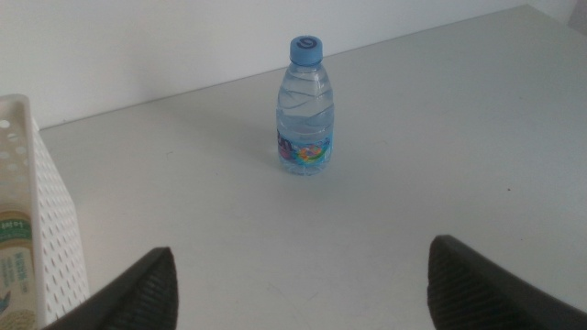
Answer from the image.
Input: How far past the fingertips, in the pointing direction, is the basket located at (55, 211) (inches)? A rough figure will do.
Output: 9 in
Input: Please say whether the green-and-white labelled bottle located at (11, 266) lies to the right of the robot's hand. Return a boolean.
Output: False
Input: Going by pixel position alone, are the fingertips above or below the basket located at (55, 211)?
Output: Below
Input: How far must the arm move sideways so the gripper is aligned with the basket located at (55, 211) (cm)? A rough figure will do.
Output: 21 cm left
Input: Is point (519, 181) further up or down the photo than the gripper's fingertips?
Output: Up
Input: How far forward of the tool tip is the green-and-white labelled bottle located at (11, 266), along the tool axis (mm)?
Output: 196 mm
